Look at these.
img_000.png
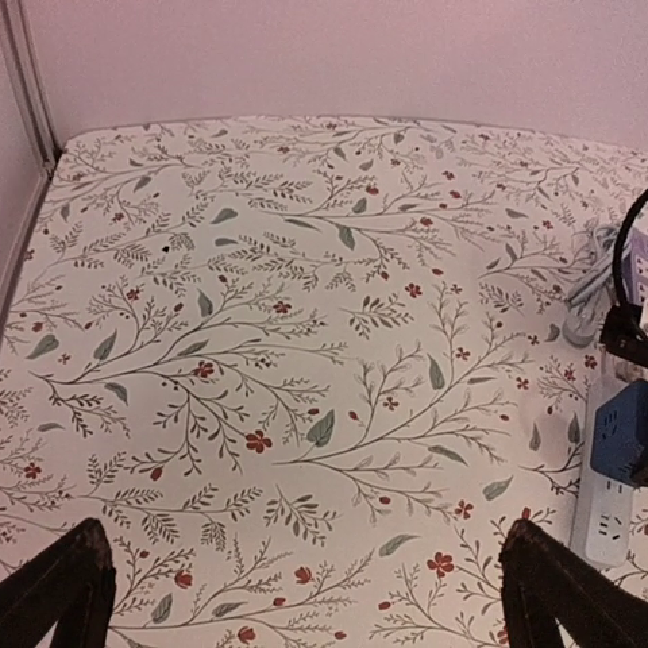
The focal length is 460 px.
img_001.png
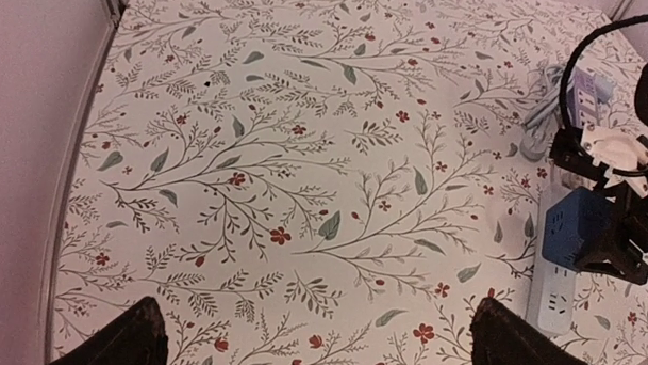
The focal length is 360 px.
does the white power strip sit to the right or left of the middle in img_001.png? Right.
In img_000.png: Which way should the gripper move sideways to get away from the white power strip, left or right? Left.
